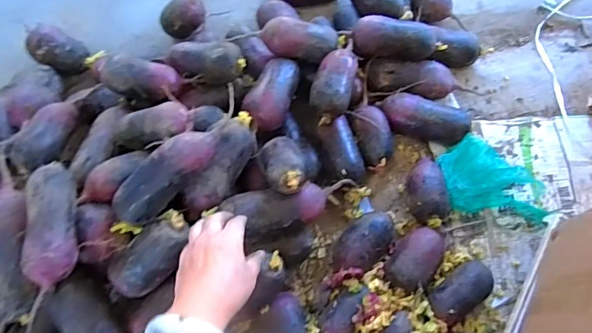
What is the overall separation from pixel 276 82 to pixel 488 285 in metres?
0.417

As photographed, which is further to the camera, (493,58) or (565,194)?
(493,58)

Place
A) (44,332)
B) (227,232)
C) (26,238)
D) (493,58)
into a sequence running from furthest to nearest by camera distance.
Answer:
(493,58), (44,332), (26,238), (227,232)

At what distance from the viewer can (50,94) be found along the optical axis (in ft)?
2.423

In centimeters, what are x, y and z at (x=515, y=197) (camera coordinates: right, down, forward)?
(34.7, 5.0, 68.9)

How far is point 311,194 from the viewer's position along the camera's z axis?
2.025ft

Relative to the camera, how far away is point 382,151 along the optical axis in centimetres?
68.4

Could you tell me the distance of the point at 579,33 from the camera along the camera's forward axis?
31.68 inches

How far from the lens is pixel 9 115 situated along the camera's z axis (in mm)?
730

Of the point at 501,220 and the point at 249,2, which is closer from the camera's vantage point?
the point at 501,220

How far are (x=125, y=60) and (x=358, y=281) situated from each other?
46.4 centimetres

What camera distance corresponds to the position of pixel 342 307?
606mm

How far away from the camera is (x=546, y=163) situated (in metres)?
0.701

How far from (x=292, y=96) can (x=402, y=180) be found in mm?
222

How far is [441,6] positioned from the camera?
775mm

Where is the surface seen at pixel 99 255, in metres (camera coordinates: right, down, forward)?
(-0.237, 0.107, 0.586)

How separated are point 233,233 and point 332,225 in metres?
0.244

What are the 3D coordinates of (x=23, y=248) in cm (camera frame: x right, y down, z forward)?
(-29.8, 8.8, 53.7)

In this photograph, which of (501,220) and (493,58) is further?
(493,58)

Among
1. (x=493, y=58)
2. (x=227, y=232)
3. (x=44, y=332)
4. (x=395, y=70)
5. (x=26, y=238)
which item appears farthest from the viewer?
(x=493, y=58)

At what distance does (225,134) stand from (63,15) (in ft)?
1.524

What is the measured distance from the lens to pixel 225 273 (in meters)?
0.449

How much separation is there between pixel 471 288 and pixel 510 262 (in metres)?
0.109
